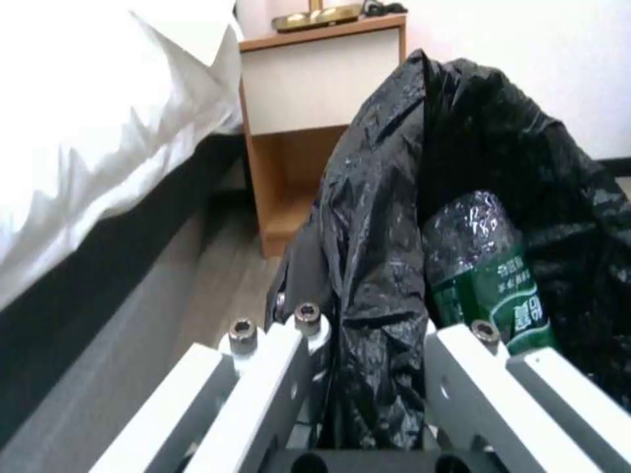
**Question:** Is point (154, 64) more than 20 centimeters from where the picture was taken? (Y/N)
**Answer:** Y

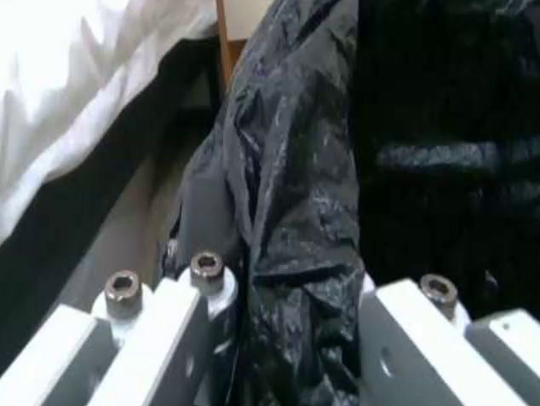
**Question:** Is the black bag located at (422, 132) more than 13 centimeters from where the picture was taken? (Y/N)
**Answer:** Y

